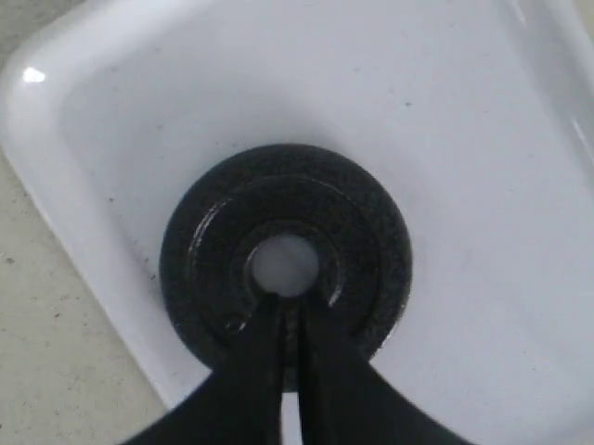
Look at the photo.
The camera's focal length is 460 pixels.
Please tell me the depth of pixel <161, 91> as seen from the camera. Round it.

About 17 centimetres.

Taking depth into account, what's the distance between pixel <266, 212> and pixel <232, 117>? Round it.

They're about 4 centimetres apart.

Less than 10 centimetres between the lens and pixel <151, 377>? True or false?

false

